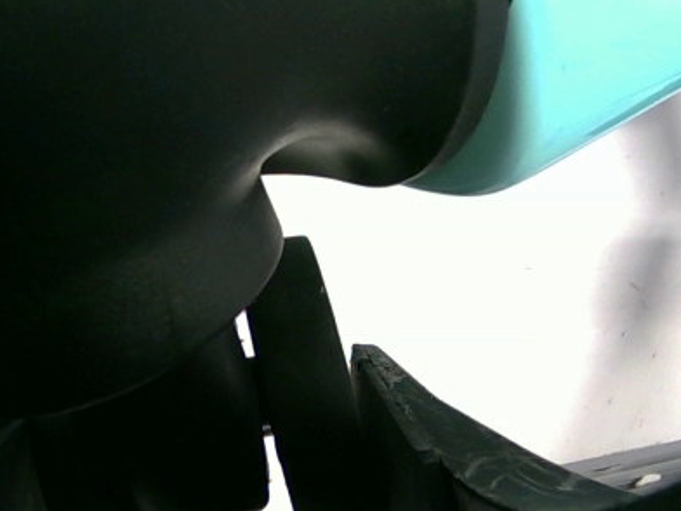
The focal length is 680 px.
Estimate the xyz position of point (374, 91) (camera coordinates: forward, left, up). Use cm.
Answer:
(7.5, -0.3, 1.8)

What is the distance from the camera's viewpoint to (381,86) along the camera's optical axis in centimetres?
7.5

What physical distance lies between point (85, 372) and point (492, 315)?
14.90 inches

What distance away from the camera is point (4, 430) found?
3.48 inches

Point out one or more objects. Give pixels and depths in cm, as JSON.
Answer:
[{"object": "wheel", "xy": [315, 381], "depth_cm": 10.8}]

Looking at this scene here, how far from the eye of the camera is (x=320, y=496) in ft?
0.354

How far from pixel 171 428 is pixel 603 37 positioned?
75mm

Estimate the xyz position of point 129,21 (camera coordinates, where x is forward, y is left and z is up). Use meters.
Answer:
(0.058, 0.018, 0.020)

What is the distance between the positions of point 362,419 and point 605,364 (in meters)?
0.444

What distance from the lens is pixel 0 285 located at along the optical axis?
69 mm

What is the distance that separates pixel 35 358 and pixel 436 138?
0.054 metres

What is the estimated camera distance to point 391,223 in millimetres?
369

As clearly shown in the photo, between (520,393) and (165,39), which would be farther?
(520,393)

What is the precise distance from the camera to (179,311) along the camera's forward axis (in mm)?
80

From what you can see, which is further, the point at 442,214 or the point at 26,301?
the point at 442,214

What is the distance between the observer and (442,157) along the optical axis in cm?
8.7

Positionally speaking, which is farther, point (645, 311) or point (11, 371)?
point (645, 311)

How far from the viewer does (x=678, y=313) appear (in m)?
0.551
